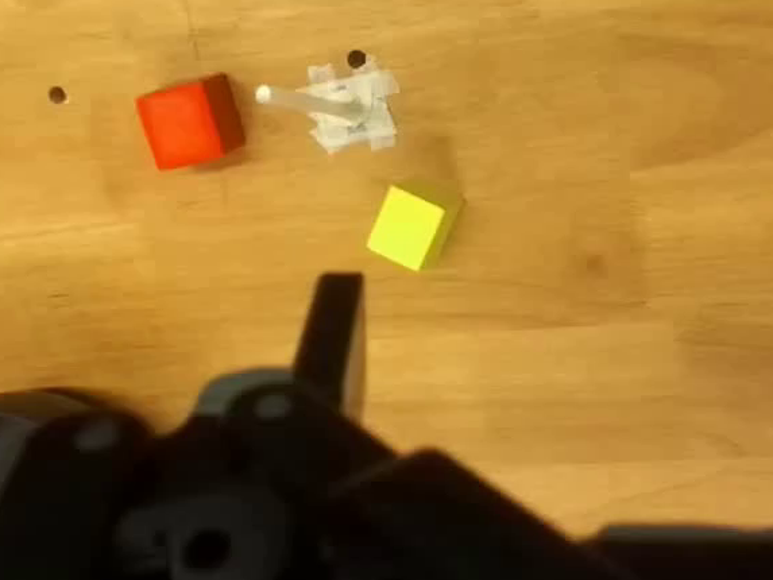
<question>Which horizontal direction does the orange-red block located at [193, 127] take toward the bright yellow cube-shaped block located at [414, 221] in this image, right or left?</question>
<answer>right</answer>
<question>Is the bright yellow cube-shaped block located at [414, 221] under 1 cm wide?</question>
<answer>no</answer>
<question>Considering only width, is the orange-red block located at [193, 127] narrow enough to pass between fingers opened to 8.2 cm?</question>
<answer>yes</answer>
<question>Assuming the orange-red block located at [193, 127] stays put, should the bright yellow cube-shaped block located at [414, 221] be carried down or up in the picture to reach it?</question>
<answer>up</answer>
